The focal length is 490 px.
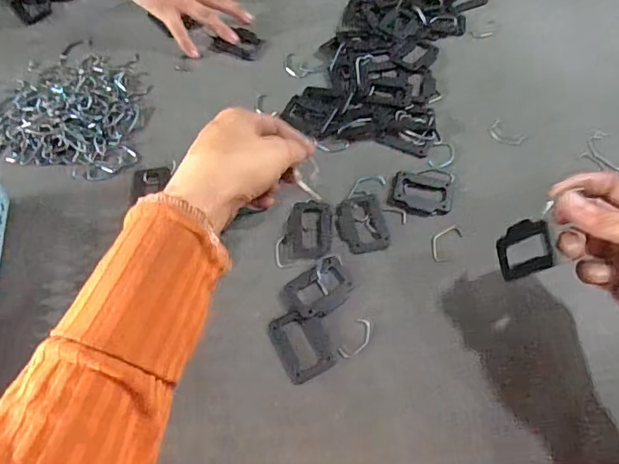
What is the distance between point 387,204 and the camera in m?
0.429

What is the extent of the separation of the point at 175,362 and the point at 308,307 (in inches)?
5.77

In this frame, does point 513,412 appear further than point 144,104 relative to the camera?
No

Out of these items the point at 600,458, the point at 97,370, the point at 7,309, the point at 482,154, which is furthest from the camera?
the point at 482,154

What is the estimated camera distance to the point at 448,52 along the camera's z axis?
529 mm

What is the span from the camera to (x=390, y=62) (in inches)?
20.56

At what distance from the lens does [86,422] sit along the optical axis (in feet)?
0.696

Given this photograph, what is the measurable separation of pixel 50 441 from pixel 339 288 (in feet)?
0.757

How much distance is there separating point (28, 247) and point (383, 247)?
0.973 feet

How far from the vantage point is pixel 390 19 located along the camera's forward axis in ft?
1.808

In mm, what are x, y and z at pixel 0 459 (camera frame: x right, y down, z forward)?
(-125, 92, 200)

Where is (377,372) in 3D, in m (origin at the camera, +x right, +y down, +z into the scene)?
(0.049, 0.101, 0.355)

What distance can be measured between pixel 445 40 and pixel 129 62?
34.7 cm

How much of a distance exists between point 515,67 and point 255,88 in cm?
27.3

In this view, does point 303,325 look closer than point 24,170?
Yes

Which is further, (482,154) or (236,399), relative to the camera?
(482,154)

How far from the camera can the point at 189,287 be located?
255mm

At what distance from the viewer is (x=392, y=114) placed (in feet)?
1.570

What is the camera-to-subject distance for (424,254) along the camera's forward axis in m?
0.405

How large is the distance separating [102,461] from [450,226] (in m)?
0.311

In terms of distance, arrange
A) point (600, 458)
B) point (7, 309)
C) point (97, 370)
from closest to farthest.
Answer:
point (97, 370) → point (600, 458) → point (7, 309)

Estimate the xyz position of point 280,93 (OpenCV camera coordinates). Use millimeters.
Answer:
(-30, -143, 508)

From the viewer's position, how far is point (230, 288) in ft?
1.270
